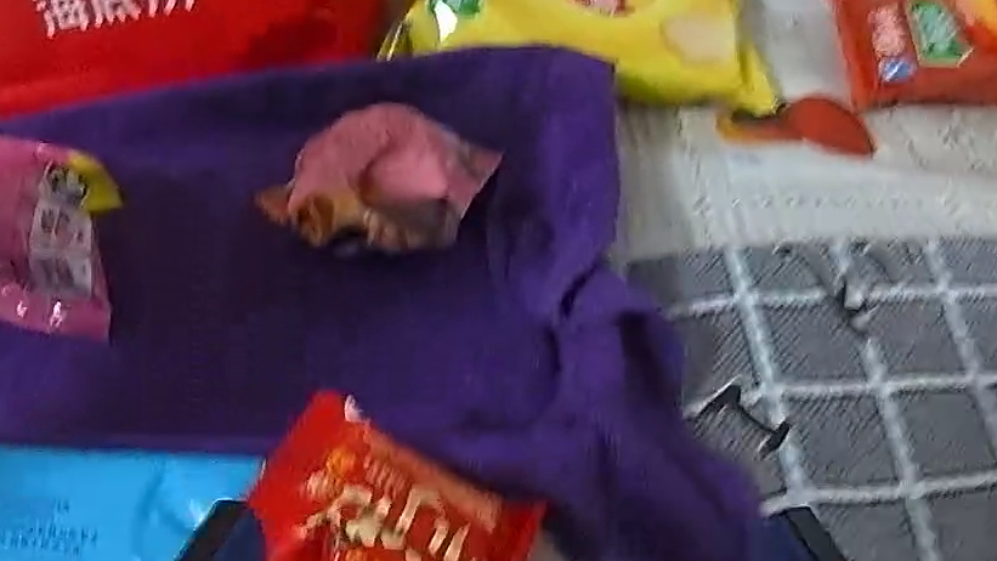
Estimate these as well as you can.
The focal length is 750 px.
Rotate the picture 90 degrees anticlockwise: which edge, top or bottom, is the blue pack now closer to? Bottom.
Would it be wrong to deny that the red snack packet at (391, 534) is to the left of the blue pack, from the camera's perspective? No.
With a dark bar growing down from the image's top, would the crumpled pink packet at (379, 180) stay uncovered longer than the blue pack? No.
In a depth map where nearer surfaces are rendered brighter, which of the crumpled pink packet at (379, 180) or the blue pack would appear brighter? The blue pack.
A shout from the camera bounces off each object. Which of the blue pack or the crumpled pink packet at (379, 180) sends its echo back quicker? The blue pack.
